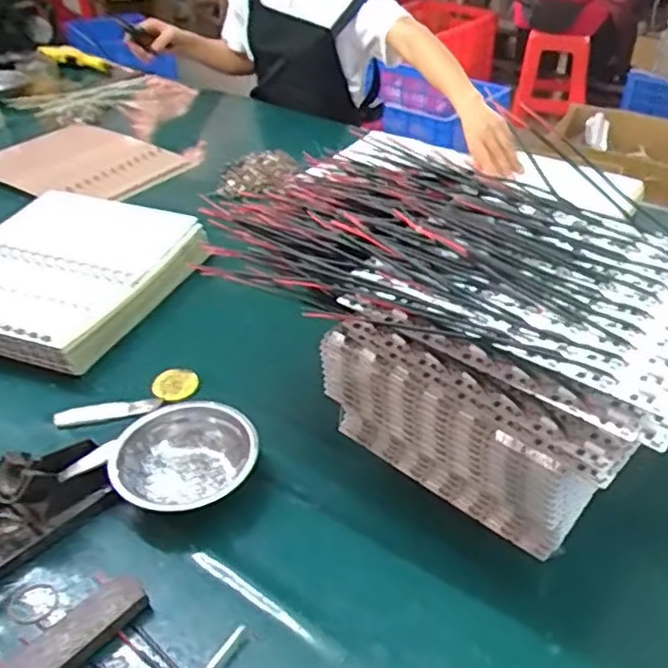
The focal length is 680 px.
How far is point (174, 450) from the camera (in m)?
0.62
